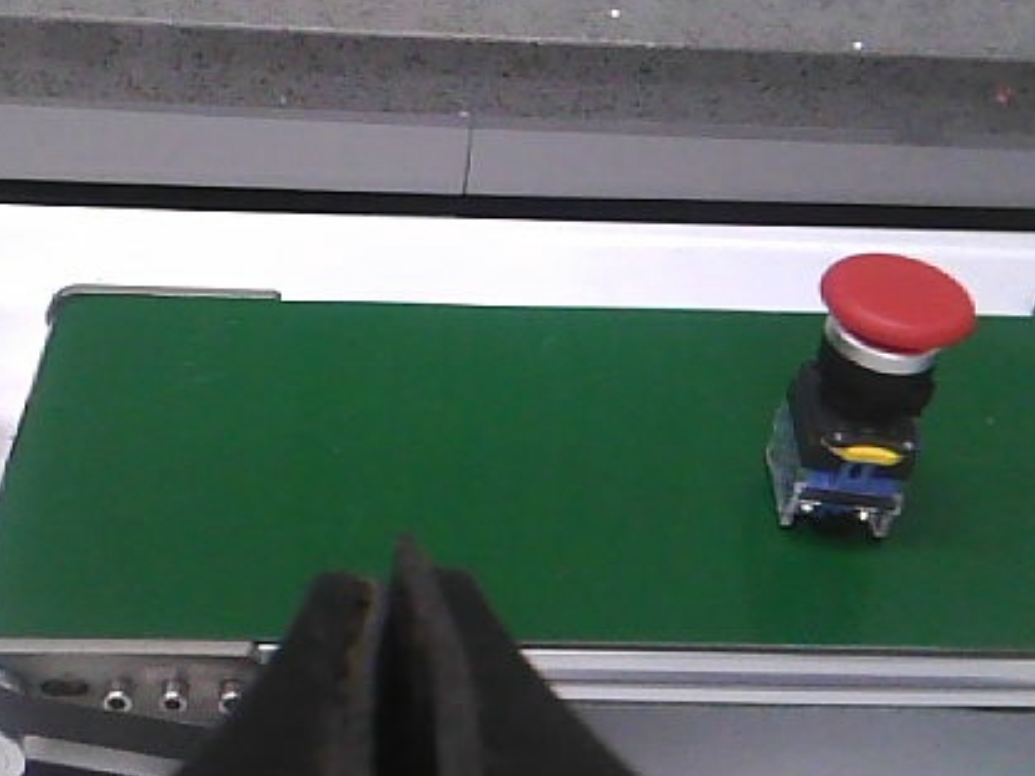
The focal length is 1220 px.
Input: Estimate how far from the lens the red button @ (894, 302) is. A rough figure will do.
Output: 33 cm
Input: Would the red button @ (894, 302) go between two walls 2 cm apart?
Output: No
